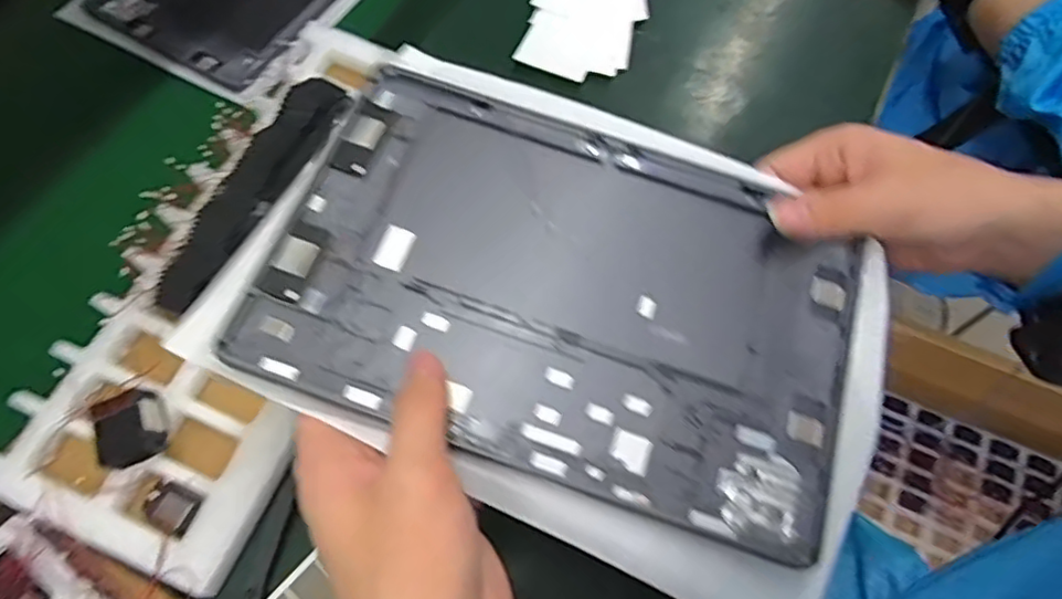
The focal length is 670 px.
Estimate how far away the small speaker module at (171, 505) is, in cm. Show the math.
Edge pixels: (145, 494), (192, 519)
Actual span ~ 3.0 cm
Apparent span = sqrt((192 - 145)**2 + (519 - 494)**2) = 53 px
Distance = focal length * actual span / apparent span = 670 * 3.0 / 53 = 37.9 cm
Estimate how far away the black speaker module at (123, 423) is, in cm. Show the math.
Edge pixels: (130, 388), (129, 467)
Actual span ~ 4.4 cm
Apparent span = sqrt((130 - 129)**2 + (467 - 388)**2) = 79 px
Distance = focal length * actual span / apparent span = 670 * 4.4 / 79 = 37.3 cm
